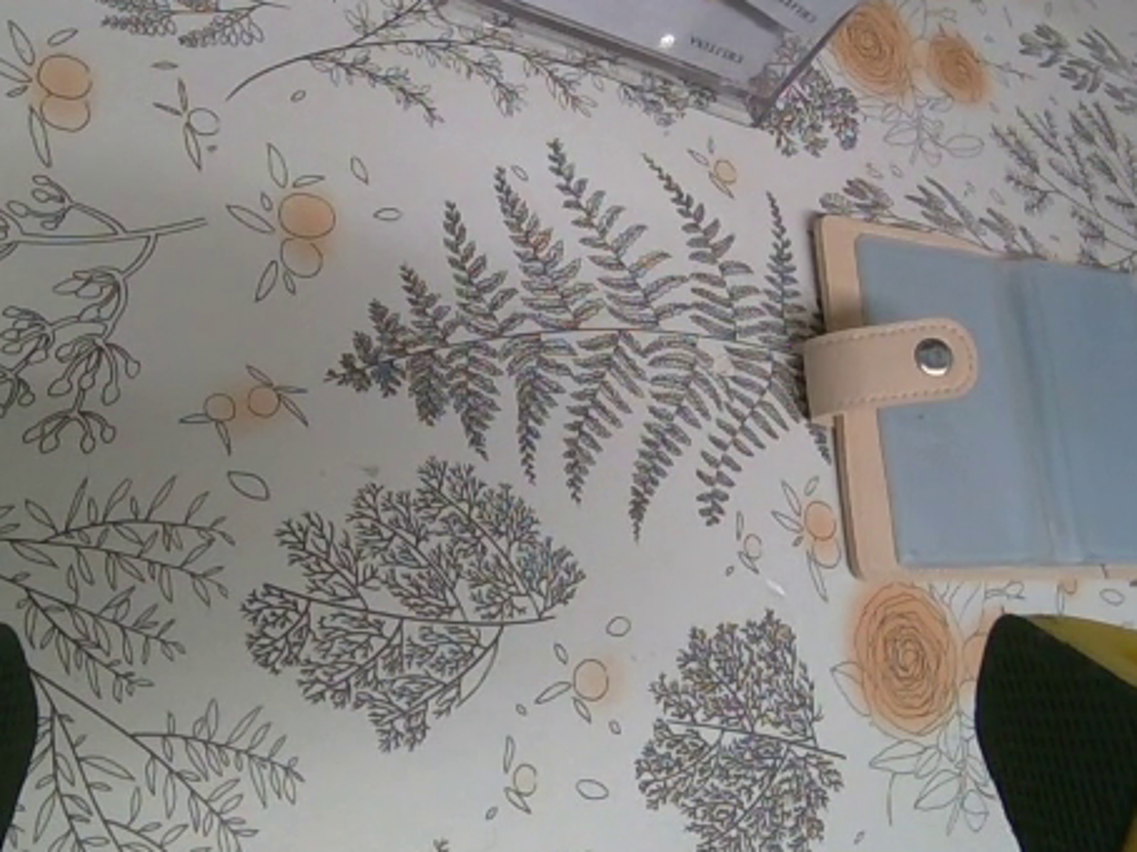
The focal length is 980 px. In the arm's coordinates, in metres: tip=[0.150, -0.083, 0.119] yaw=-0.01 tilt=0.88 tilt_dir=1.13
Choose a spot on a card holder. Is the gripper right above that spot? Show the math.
Card holder: pixel (1003, 394)
Going straight down, the gripper lands at: (240, 655)
Offset right in the image ≈ 0.220 m
Offset up in the image ≈ 0.070 m
Image right, in the arm's axes = (cos(yaw), sin(yaw)) = (cos(-0.01), sin(-0.01)) = (1.000, -0.010)
Image up, in the arm's axes = (-sin(yaw), cos(yaw)) = (0.010, 1.000)
Move = offset right · image right + offset up · image up = 0.220 · (1.000, -0.010) + 0.070 · (0.010, 1.000) = (0.221, 0.068) m
New position = tip + move = (0.150, -0.083) + (0.221, 0.068) = (0.371, -0.015) m
Length of the move = √(0.221² + 0.068²) = 0.231 m
Lined up (within 0.02 m)? 0.231 ≥ 0.02, so no
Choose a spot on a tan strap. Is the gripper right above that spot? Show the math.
Tan strap: pixel (880, 364)
Going straight down, the gripper lands at: (240, 655)
Offset right in the image ≈ 0.155 m
Offset up in the image ≈ 0.070 m
Image right, in the arm's axes = (cos(yaw), sin(yaw)) = (cos(-0.01), sin(-0.01)) = (1.000, -0.010)
Image up, in the arm's axes = (-sin(yaw), cos(yaw)) = (0.010, 1.000)
Move = offset right · image right + offset up · image up = 0.155 · (1.000, -0.010) + 0.070 · (0.010, 1.000) = (0.156, 0.068) m
New position = tip + move = (0.150, -0.083) + (0.156, 0.068) = (0.306, -0.015) m
Length of the move = √(0.156² + 0.068²) = 0.170 m
Lined up (within 0.02 m)? 0.170 ≥ 0.02, so no
